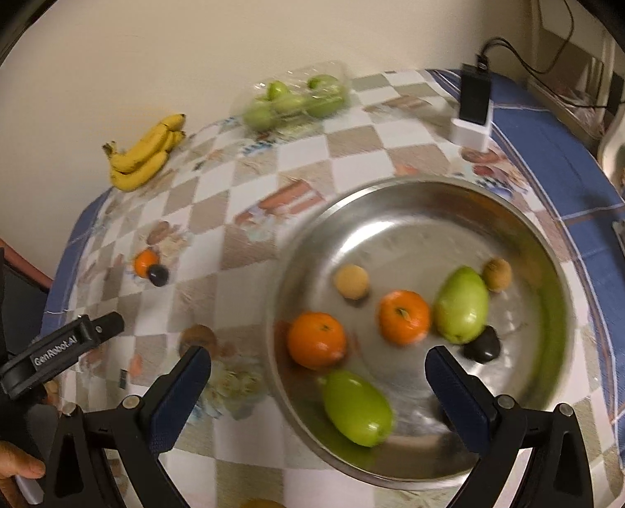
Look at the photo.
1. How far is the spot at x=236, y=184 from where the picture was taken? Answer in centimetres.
Its depth is about 31.7 cm.
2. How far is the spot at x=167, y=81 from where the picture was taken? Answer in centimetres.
Its depth is about 36.7 cm.
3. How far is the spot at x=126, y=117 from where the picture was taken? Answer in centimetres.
Its depth is about 40.5 cm.
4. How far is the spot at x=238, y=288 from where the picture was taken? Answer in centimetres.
Its depth is about 23.5 cm.
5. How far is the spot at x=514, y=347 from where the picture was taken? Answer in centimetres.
Its depth is about 13.6 cm.
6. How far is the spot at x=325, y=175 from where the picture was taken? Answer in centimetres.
Its depth is about 27.6 cm.
